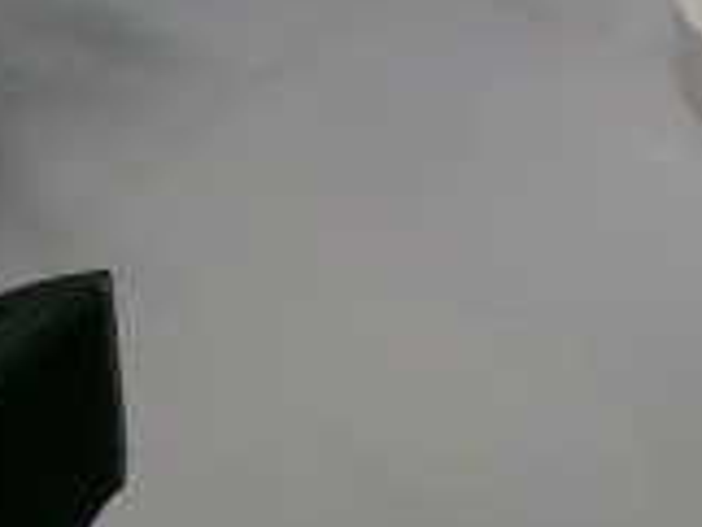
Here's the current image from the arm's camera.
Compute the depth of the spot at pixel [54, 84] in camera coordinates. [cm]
about 39.0 cm

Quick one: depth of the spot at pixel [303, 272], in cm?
about 26.7 cm

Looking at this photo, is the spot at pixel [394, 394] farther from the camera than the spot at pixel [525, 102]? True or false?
false

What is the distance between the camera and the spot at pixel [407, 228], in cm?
about 26.5 cm

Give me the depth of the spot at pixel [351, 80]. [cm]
about 32.6 cm

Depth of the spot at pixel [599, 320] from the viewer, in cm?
about 22.1 cm

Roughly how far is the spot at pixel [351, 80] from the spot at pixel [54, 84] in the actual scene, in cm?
about 13.4 cm

